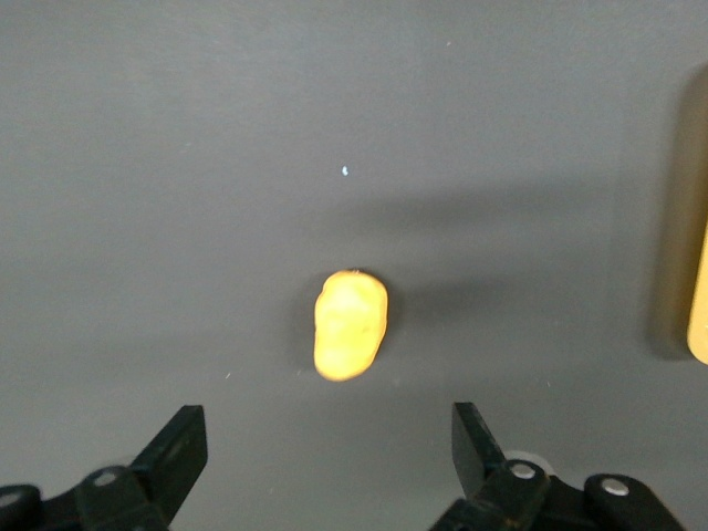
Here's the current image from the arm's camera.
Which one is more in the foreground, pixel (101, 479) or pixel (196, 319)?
pixel (101, 479)
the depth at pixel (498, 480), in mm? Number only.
104
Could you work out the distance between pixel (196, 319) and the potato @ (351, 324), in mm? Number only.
150
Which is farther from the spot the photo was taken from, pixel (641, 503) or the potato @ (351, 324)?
potato @ (351, 324)
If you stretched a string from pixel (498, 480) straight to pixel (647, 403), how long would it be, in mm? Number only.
414
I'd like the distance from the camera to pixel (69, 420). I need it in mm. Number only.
422
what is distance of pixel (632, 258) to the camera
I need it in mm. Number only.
372
